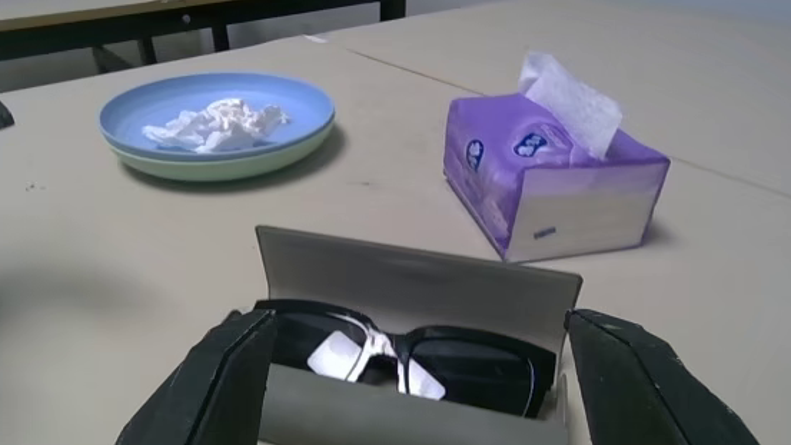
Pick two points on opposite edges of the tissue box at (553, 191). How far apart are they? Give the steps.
Physical size ≈ 14.4 cm
Edges: (444, 152), (646, 225)
Apparent size = √((646 - 444)² + (225 - 152)²) = 215 px
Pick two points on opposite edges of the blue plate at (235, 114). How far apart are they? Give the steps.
Physical size ≈ 18.9 cm
Edges: (100, 126), (333, 107)
Apparent size = √((333 - 100)² + (126 - 107)²) = 234 px
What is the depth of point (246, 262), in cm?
34.1
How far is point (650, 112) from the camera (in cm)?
56.4
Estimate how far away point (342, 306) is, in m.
0.269
